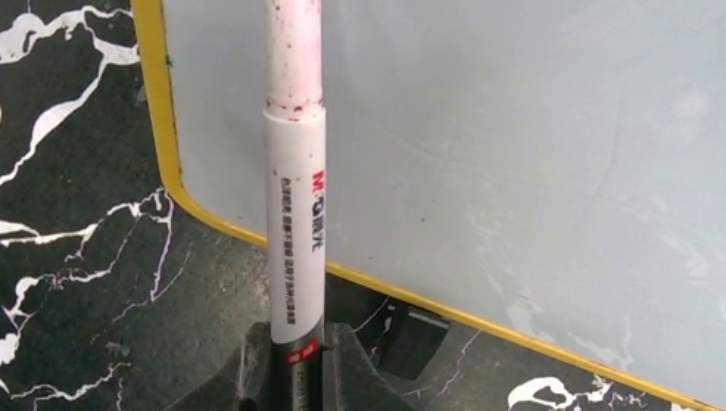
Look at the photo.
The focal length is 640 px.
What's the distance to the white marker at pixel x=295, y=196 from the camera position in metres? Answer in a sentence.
Its depth is about 0.104 m.
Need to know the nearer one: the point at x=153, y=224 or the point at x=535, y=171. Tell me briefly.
Going with the point at x=535, y=171.
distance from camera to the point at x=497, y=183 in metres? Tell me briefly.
Roughly 0.136 m.
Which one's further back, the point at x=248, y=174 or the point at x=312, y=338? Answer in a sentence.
The point at x=248, y=174 lies farther out.
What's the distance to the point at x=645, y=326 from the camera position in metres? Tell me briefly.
About 0.165 m from the camera.
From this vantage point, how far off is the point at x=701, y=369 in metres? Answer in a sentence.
That's 0.175 m.
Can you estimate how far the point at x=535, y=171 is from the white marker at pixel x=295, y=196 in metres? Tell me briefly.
Best guess: 0.053 m.
